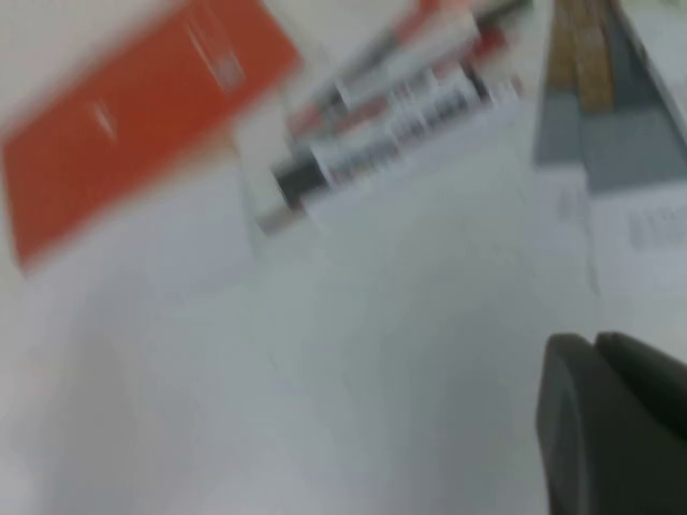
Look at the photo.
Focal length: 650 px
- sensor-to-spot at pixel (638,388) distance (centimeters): 9
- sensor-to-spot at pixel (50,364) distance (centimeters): 50
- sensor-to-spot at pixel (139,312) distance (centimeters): 48
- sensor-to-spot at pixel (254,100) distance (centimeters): 53
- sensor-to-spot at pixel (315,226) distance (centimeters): 44
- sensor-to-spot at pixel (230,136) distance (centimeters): 52
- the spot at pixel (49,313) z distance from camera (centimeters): 53
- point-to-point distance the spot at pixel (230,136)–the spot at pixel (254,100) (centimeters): 4
